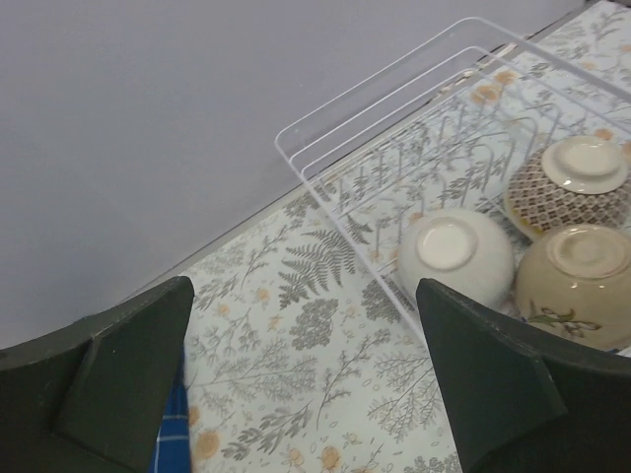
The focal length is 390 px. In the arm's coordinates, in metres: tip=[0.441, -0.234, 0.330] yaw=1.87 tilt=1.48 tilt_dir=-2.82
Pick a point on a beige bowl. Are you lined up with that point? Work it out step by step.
Beige bowl: at (573, 283)
Where the gripper would land if lowered vertically: (388, 419)
Gap right in the image ~ 0.170 m
Gap up in the image ~ 0.079 m
Image right, in the arm's axes = (cos(yaw), sin(yaw)) = (cos(1.87), sin(1.87)) = (-0.295, 0.956)
Image up, in the arm's axes = (-sin(yaw), cos(yaw)) = (-0.956, -0.295)
Move = gap right * image right + gap up * image up = 0.170 * (-0.295, 0.956) + 0.079 * (-0.956, -0.295) = (-0.126, 0.139) m
Goal = tip + move = (0.441, -0.234) + (-0.126, 0.139) = (0.315, -0.095) m
Distance to move = sqrt((-0.126)**2 + 0.139**2) = 0.188 m
Lined up (within 0.02 m)? 0.188 >= 0.02, so no
